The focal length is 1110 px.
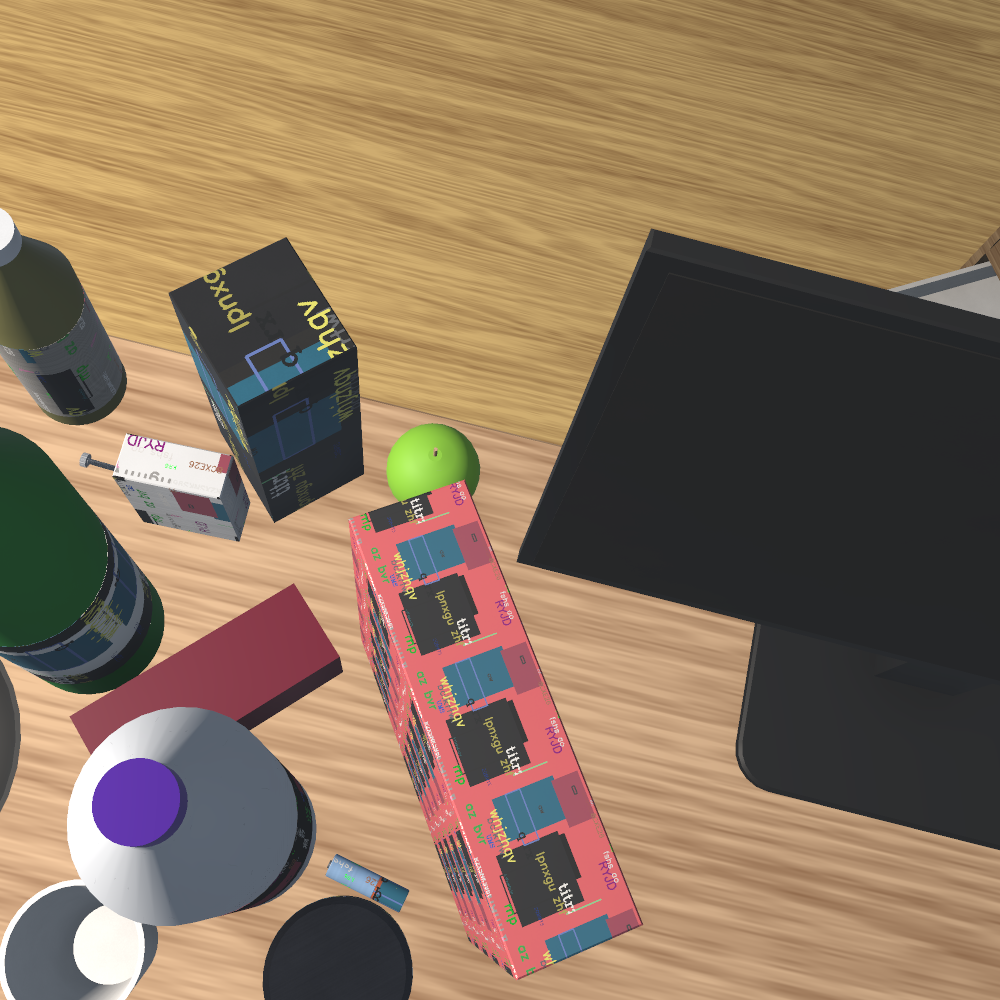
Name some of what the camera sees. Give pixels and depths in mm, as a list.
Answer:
- block (227, 671): 657 mm
- bolt (89, 461): 740 mm

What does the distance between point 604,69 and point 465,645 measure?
71.93 inches

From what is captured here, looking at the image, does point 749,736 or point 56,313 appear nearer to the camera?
point 56,313

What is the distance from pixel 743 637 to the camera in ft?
2.465

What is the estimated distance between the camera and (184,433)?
0.759m

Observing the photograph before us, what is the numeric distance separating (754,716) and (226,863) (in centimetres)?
39.8

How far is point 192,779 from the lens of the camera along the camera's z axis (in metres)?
0.418

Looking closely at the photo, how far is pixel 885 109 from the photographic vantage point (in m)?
2.094

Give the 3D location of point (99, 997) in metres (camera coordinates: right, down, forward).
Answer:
(-0.221, 0.275, 0.612)

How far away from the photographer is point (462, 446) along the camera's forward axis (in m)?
0.720

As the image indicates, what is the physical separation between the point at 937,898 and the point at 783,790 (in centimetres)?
11.9

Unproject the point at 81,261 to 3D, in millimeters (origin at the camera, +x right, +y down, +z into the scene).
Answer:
(-693, -395, 1833)

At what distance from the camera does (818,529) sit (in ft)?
1.630

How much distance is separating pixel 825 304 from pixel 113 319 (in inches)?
65.38

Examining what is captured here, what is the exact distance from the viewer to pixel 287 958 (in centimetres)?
62.9

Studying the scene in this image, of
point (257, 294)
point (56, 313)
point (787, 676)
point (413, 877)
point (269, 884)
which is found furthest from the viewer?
point (787, 676)

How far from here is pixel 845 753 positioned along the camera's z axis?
72.2 centimetres

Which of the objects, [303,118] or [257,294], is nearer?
[257,294]
